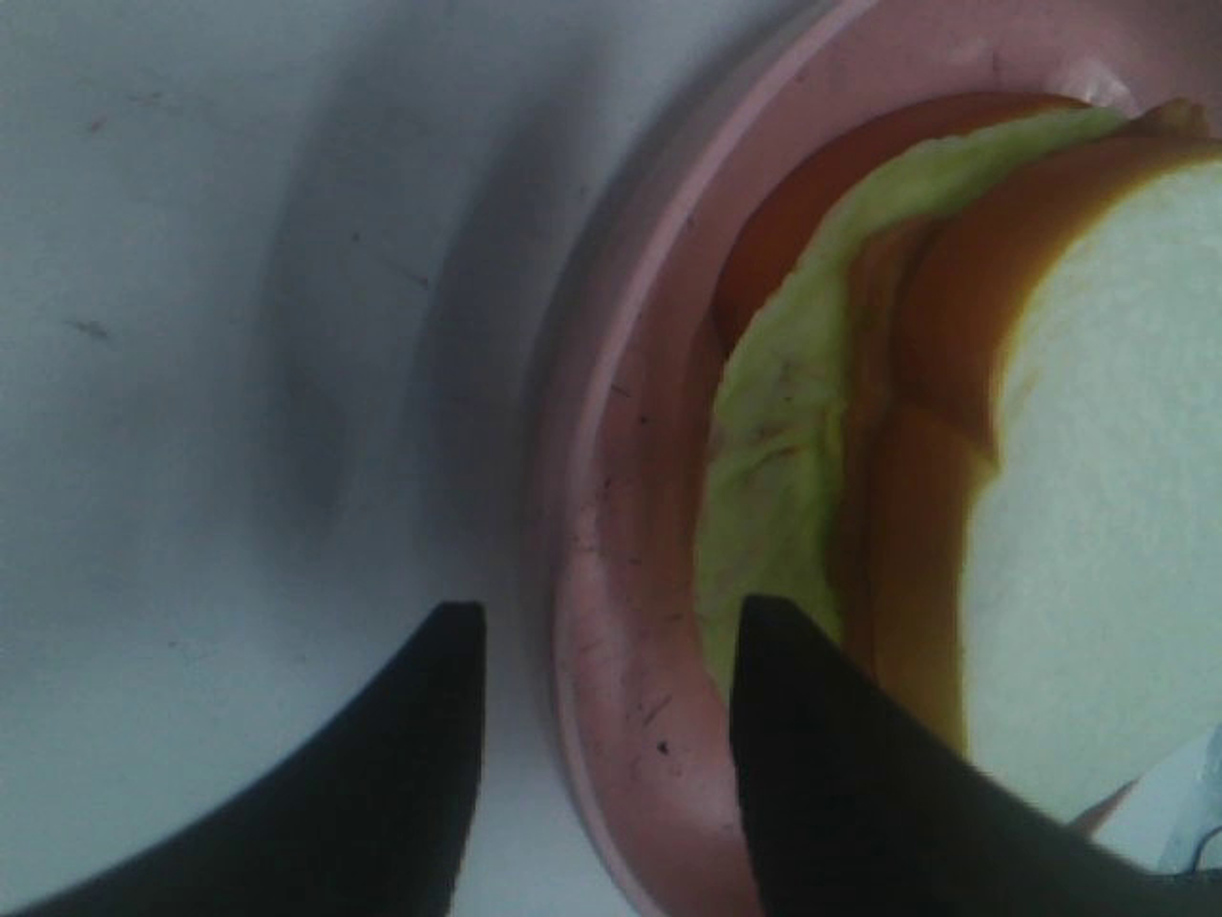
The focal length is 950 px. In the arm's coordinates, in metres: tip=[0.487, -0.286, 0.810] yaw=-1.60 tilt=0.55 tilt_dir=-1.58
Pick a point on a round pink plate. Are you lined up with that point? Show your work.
Round pink plate: pixel (611, 478)
Going straight down, the gripper lands at: (449, 516)
Gap right in the image: about 0.027 m
Gap up in the image: about 0.005 m
Image right, in the arm's axes = (cos(yaw), sin(yaw)) = (cos(-1.60), sin(-1.60)) = (-0.029, -1.000)
Image up, in the arm's axes = (-sin(yaw), cos(yaw)) = (1.000, -0.029)
Move = gap right * image right + gap up * image up = 0.027 * (-0.029, -1.000) + 0.005 * (1.000, -0.029) = (0.004, -0.027) m
Target = tip + move = (0.487, -0.286) + (0.004, -0.027) = (0.491, -0.313) m
Distance to move = sqrt(0.004^2 + (-0.027)^2) = 0.027 m
Lined up (within 0.02 m)? 0.027 >= 0.02, so no
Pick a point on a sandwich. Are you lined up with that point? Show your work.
Sandwich: pixel (1072, 478)
Going straight down, the gripper lands at: (449, 516)
Gap right in the image: about 0.089 m
Gap up in the image: about 0.008 m
Image right, in the arm's axes = (cos(yaw), sin(yaw)) = (cos(-1.60), sin(-1.60)) = (-0.029, -1.000)
Image up, in the arm's axes = (-sin(yaw), cos(yaw)) = (1.000, -0.029)
Move = gap right * image right + gap up * image up = 0.089 * (-0.029, -1.000) + 0.008 * (1.000, -0.029) = (0.005, -0.089) m
Target = tip + move = (0.487, -0.286) + (0.005, -0.089) = (0.492, -0.375) m
Distance to move = sqrt(0.005^2 + (-0.089)^2) = 0.089 m
Lined up (within 0.02 m)? 0.089 >= 0.02, so no
